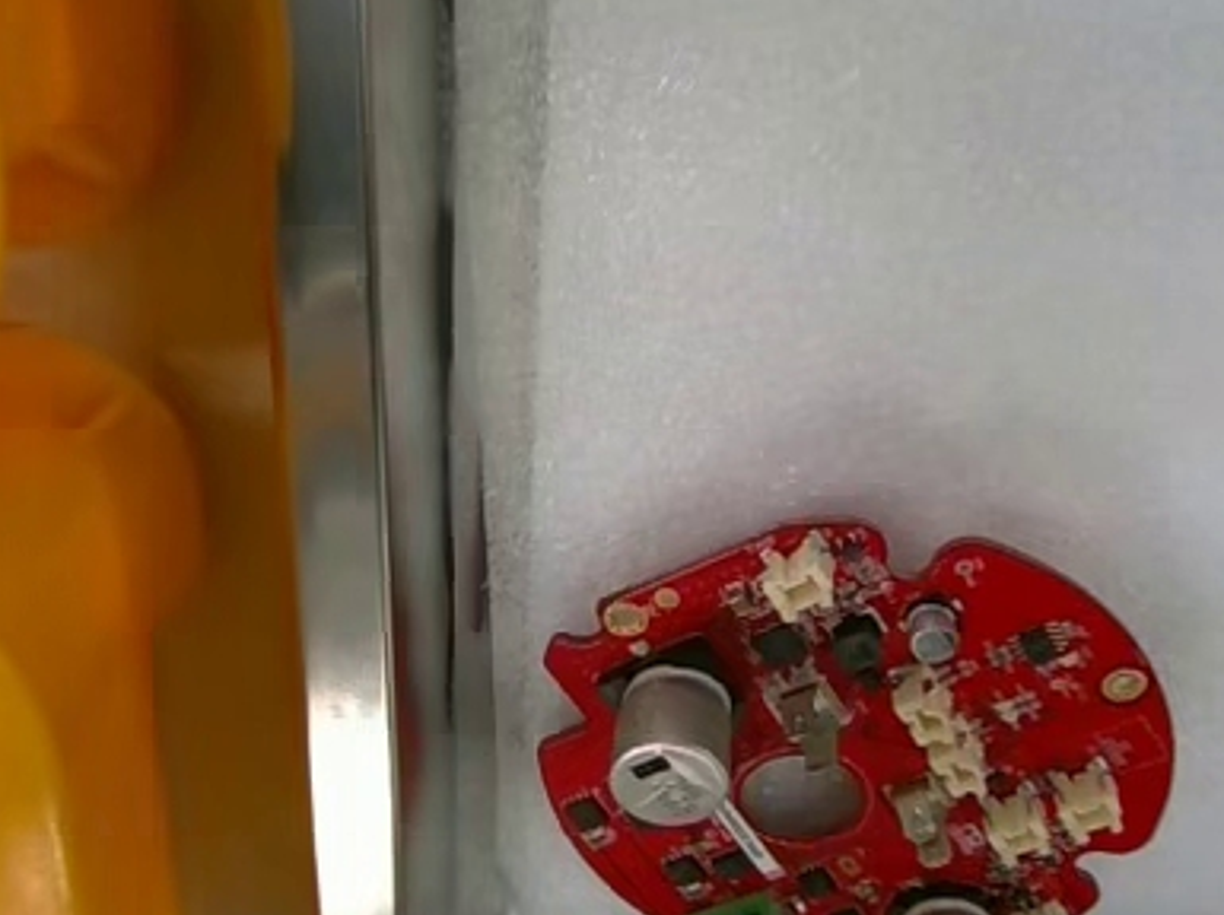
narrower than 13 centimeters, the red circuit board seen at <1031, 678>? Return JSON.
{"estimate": true}
